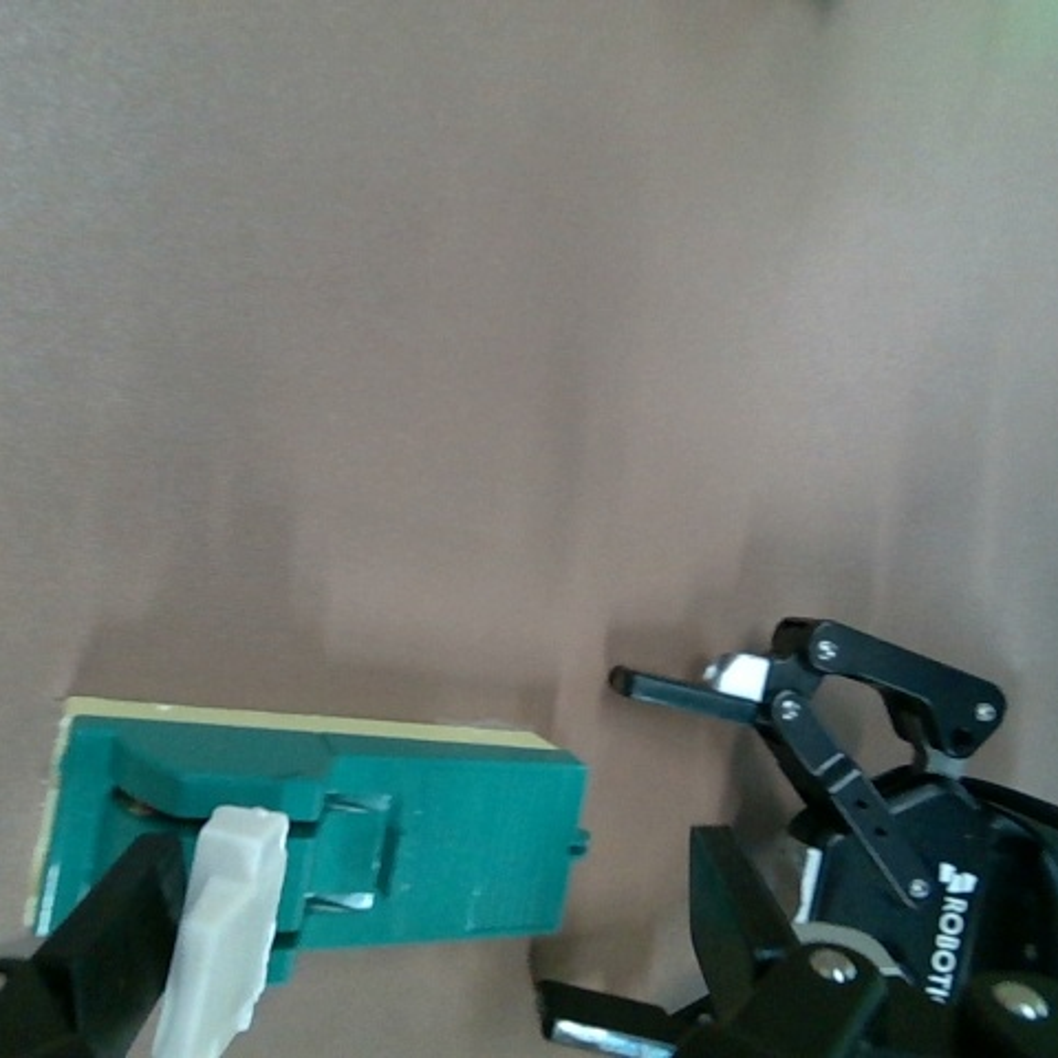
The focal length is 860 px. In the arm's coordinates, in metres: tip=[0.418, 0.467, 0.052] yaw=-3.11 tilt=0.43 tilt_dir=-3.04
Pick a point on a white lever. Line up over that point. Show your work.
White lever: at (221, 929)
Spot straight below the gripper: (405, 804)
Error right in the picture: about -0.043 m
Error up in the picture: about 0.003 m
Picture right, in the arm's axes = (cos(yaw), sin(yaw)) = (cos(-3.11), sin(-3.11)) = (-1.000, -0.032)
Picture up, in the arm's axes = (-sin(yaw), cos(yaw)) = (0.032, -1.000)
Move = error right * picture right + error up * picture up = -0.043 * (-1.000, -0.032) + 0.003 * (0.032, -1.000) = (0.043, -0.002) m
Goal = tip + move = (0.418, 0.467) + (0.043, -0.002) = (0.461, 0.465) m
Length of the move = sqrt(0.043^2 + (-0.002)^2) = 0.043 m
Lined up before moving (within 0.02 m)? 0.043 >= 0.02, so no
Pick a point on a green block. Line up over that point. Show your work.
Green block: at (428, 847)
Spot straight below the gripper: (405, 804)
Error right in the picture: about 0.005 m
Error up in the picture: about -0.011 m
Picture right, in the arm's axes = (cos(yaw), sin(yaw)) = (cos(-3.11), sin(-3.11)) = (-1.000, -0.032)
Picture up, in the arm's axes = (-sin(yaw), cos(yaw)) = (0.032, -1.000)
Move = error right * picture right + error up * picture up = 0.005 * (-1.000, -0.032) + (-0.011) * (0.032, -1.000) = (-0.005, 0.011) m
Goal = tip + move = (0.418, 0.467) + (-0.005, 0.011) = (0.413, 0.478) m
Length of the move = sqrt((-0.005)^2 + 0.011^2) = 0.012 m
Lined up before moving (within 0.02 m)? 0.012 < 0.02, so yes
